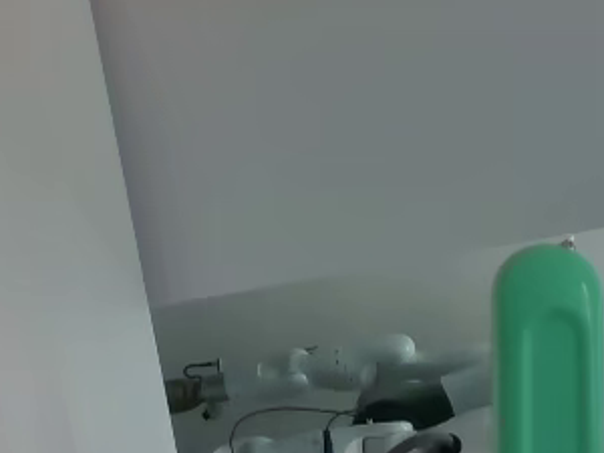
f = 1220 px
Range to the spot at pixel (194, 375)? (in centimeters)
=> Looks like 239 centimeters.
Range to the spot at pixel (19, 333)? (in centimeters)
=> Looks like 48 centimeters.
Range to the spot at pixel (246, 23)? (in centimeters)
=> Looks like 71 centimeters.
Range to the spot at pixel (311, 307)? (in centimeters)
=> Looks like 253 centimeters.
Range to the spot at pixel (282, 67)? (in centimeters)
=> Looks like 71 centimeters.
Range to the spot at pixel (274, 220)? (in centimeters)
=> Looks like 72 centimeters.
